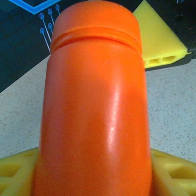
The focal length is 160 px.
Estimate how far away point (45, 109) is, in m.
0.067
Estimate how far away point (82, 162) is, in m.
0.055
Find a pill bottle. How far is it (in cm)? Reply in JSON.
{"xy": [94, 102], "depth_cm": 5.9}
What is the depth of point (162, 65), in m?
0.130
